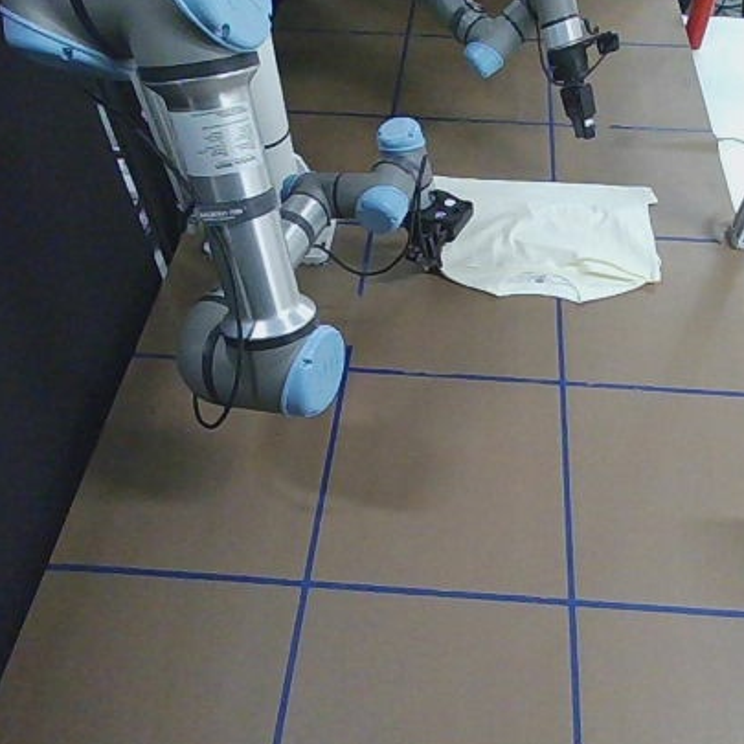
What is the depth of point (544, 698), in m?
0.93
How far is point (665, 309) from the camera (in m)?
1.34
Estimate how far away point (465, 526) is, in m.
1.07
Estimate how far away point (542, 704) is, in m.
0.93
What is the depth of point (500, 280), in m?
1.37
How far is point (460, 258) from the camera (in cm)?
141.8
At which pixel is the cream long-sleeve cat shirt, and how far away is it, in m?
(572, 241), 1.442 m
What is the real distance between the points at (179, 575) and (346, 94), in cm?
129.3
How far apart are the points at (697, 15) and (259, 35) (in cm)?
184.9
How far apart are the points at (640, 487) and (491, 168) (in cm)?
85.2
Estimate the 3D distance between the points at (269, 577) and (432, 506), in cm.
27.3
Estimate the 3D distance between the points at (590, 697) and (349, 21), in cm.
188.4
